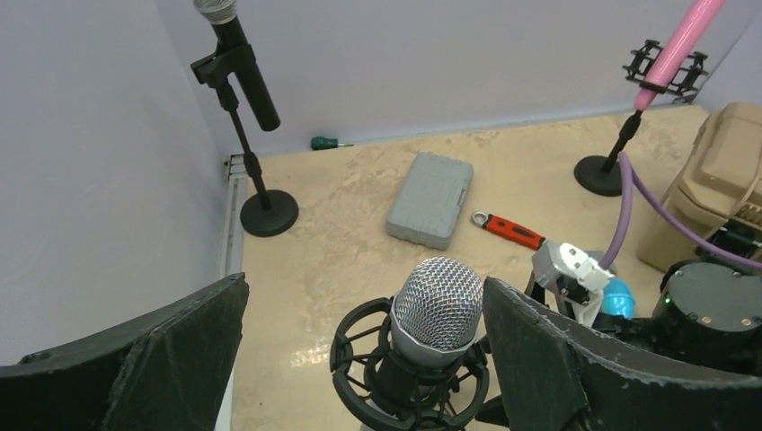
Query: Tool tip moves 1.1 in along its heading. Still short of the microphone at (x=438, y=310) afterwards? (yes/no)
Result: no
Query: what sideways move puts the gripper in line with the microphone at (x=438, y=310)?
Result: right by 3.3 cm
